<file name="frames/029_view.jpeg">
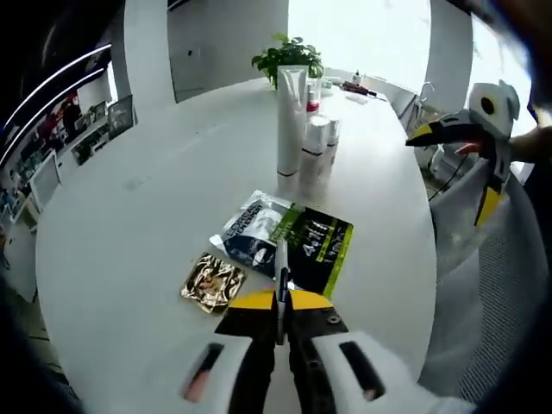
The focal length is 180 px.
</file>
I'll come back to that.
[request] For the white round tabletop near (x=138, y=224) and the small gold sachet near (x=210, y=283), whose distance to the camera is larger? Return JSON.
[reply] {"value": "white round tabletop"}
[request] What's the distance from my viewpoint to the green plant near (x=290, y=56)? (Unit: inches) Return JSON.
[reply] {"value_in": 26.2}
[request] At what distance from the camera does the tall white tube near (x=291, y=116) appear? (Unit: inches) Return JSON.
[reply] {"value_in": 7.9}
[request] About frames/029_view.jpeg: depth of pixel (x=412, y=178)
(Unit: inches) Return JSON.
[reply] {"value_in": 13.1}
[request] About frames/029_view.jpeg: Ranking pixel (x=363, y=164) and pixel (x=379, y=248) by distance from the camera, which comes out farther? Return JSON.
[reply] {"value": "pixel (x=363, y=164)"}
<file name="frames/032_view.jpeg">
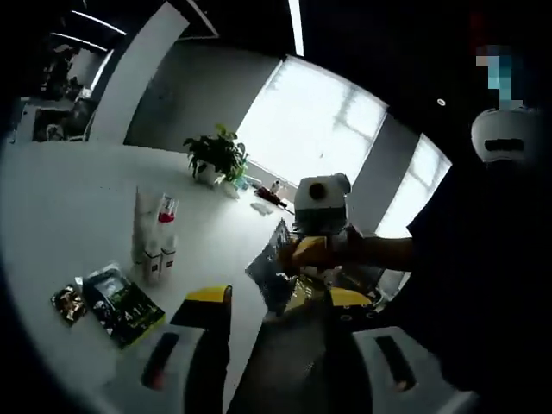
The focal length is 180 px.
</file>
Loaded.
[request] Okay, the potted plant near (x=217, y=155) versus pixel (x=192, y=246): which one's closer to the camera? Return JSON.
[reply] {"value": "pixel (x=192, y=246)"}
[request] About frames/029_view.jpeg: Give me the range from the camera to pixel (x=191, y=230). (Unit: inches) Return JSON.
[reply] {"value_in": 9.2}
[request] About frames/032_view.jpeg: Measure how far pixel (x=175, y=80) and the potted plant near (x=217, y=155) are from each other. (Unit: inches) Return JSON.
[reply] {"value_in": 110.7}
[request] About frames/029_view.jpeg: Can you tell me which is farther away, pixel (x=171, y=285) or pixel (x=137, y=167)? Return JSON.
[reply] {"value": "pixel (x=137, y=167)"}
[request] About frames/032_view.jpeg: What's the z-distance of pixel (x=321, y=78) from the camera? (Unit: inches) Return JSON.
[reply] {"value_in": 85.0}
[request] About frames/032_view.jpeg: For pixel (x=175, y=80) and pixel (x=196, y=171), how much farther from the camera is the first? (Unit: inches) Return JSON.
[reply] {"value_in": 51.6}
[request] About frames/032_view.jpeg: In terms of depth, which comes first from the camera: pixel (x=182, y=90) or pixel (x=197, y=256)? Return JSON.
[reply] {"value": "pixel (x=197, y=256)"}
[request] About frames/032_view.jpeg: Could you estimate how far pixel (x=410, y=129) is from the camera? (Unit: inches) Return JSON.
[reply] {"value_in": 82.0}
